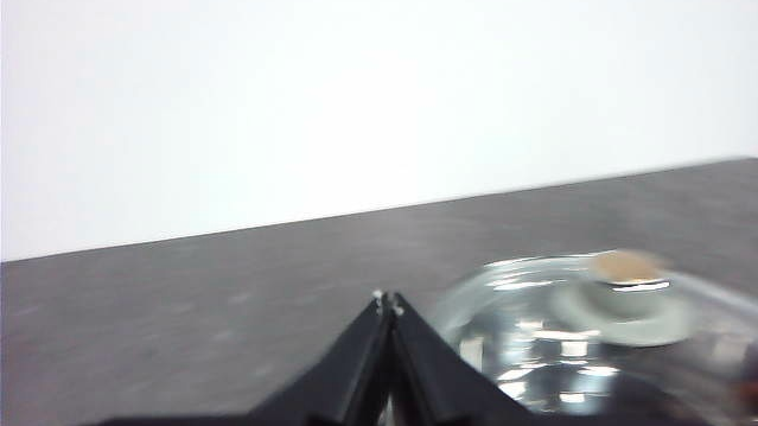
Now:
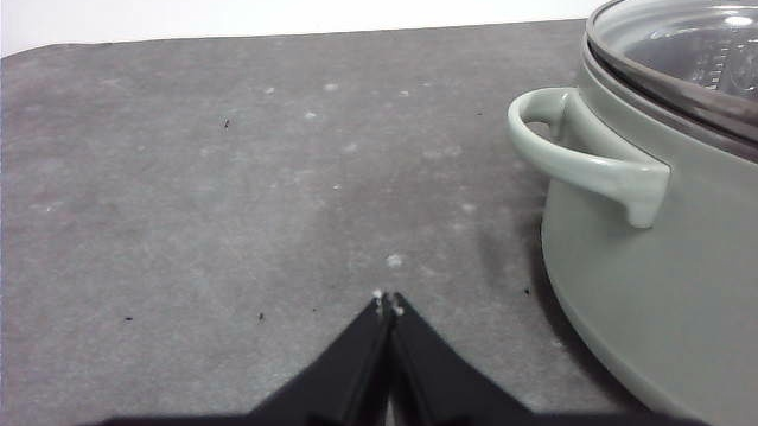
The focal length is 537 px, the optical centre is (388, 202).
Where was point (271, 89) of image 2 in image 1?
[168, 305]
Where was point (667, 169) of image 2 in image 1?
out of view
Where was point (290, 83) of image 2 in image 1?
[186, 295]
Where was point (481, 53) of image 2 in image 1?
[355, 241]
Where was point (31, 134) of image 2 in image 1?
out of view
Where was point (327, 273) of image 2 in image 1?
out of view
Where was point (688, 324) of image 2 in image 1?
out of view
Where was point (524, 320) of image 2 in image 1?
out of view
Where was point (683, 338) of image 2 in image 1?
out of view
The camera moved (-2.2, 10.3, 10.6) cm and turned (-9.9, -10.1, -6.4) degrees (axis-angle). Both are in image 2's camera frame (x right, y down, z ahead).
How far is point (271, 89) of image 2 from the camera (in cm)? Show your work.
In image 1: (168, 305)
Lens distortion: small
Corrected for the turn = (168, 305) rotated by (9.9, 10.1, 6.4) degrees = (270, 190)
Parallax in y = 190 - 89 = 101 px
Pixels from centre = 190 - 202 = -12 px
Depth = (focal length * move down - pixels from centre * move ahead) / parallax = (537 * 10.3 - (-12) * 10.6) / 101 = (5531.1 - (-127.2)) / 101 = 5658.3 / 101 = 56.0 cm
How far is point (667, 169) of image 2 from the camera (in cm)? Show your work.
In image 1: out of view, so can't triangulate
Depth by eye: about 17.6 cm
